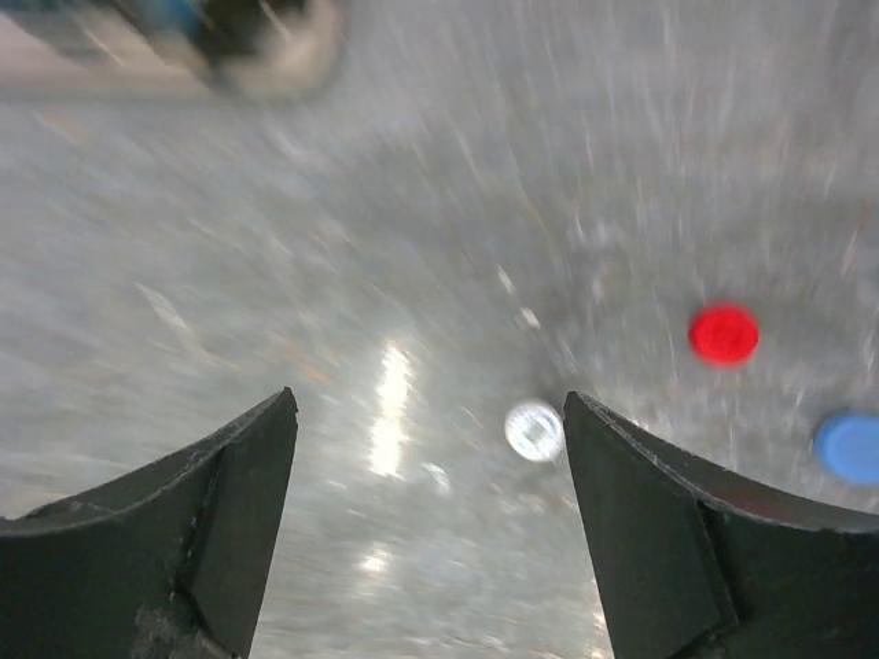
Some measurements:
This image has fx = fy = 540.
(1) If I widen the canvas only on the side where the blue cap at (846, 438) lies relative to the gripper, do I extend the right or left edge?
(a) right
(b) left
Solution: a
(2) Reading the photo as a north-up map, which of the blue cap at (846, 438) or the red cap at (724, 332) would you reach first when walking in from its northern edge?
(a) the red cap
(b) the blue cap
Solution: a
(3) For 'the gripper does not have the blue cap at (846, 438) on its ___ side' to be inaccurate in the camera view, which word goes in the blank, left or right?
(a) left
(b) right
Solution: b
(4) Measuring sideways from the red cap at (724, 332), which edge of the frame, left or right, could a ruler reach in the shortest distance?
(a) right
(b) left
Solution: a
